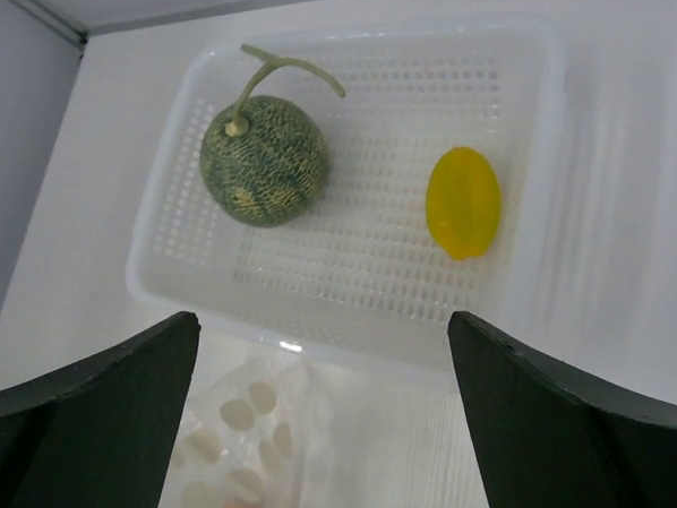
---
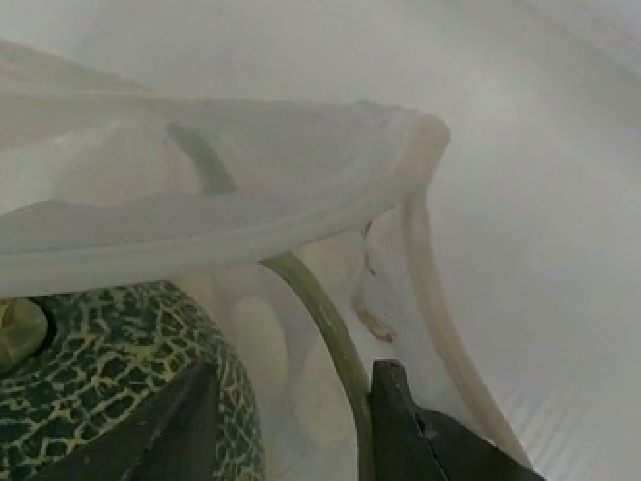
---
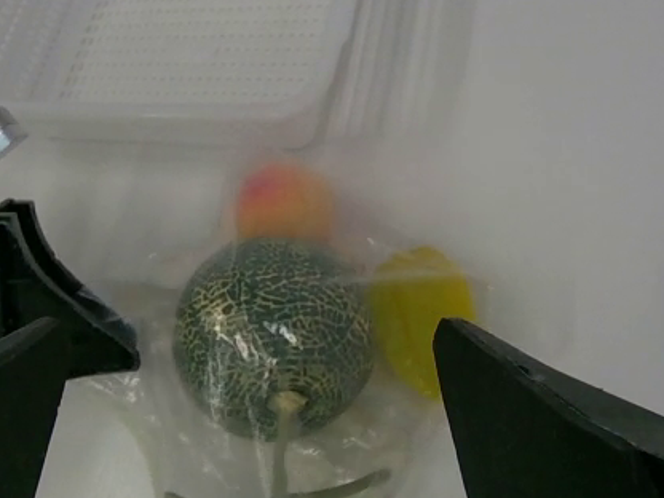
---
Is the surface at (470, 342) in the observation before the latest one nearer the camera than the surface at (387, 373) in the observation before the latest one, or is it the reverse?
surface at (387, 373) in the observation before the latest one
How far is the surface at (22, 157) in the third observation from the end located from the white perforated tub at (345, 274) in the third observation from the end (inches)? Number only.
25
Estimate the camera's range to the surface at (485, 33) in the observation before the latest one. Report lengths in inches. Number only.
12
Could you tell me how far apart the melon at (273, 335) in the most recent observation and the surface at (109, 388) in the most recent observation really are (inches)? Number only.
7
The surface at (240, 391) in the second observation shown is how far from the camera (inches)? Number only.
7
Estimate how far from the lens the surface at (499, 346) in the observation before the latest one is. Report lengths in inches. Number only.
11
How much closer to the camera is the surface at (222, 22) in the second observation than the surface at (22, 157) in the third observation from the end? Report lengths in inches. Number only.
16
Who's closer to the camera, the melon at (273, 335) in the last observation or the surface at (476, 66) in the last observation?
melon at (273, 335) in the last observation
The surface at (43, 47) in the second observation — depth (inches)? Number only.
12
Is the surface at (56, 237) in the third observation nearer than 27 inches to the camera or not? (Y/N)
Y
